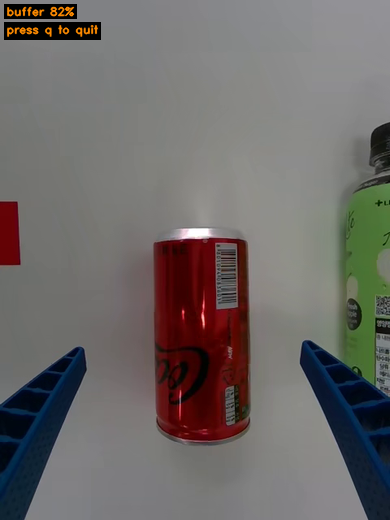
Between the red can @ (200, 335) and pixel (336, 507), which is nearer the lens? the red can @ (200, 335)
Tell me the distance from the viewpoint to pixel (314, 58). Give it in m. approx. 0.244 m
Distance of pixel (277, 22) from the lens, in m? approx. 0.236 m
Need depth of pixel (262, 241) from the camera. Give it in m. approx. 0.222 m
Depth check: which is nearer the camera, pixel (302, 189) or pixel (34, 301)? pixel (34, 301)
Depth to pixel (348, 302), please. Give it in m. approx. 0.220 m
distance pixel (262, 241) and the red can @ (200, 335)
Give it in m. approx. 0.096 m
